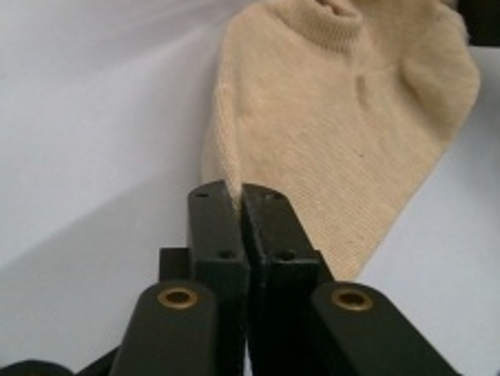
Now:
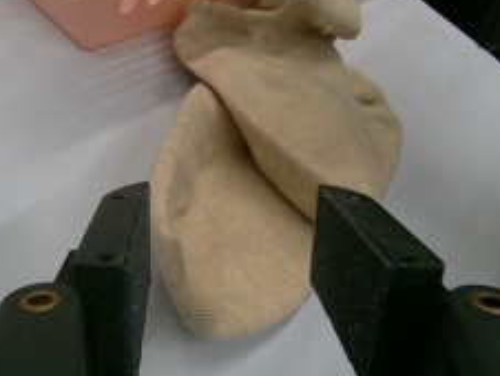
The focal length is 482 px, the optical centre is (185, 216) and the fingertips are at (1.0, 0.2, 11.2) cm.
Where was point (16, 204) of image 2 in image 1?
[50, 126]
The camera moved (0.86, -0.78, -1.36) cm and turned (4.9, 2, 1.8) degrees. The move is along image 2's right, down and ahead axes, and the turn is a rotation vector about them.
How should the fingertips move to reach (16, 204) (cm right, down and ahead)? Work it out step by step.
In image 1: (50, 126)
Lens distortion: small
With the camera's turn undone = (50, 126) rotated by (-4.9, -2, -1.8) degrees = (31, 172)
Disparity in y = 172 − 204 = -32 px
Pixels from centre = 172 − 216 = -44 px
Depth = (focal length × move down − pixels from centre × move ahead) / disparity = (482 × (-0.78) − (-44) × (-1.36)) / (-32) = (-375.96 − 59.84) / (-32) = -435.8 / (-32) = 13.6 cm
Right of the camera = (x − centre x) × depth / focal length = (16 − 185) × 13.6 / 482 = -4.8 cm
Down from the camera = (y − centre y) × depth / focal length = (204 − 216) × 13.6 / 482 = -0.3 cm
From the fingertips = (right, down, depth) − fingertips = (-4.8, -0.3, 13.6) − (1.0, 0.2, 11.2) = (-5.8, -0.5, 2.4) cm
Would closing now pinch that exact spot? no
